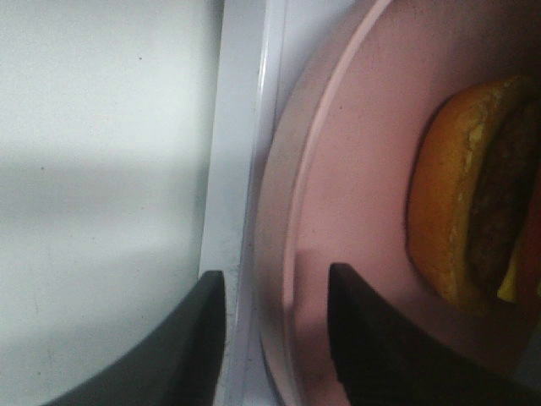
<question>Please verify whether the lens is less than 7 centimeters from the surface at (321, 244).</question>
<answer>No.</answer>
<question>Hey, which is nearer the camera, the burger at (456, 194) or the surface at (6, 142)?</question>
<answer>The surface at (6, 142) is nearer the lens.</answer>
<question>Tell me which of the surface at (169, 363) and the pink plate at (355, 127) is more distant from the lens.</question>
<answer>The pink plate at (355, 127), I'd say.</answer>
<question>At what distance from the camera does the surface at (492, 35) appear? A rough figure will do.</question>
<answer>It's roughly 19 centimeters from the lens.</answer>
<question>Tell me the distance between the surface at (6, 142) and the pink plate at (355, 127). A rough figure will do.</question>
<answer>roughly 12 centimeters</answer>
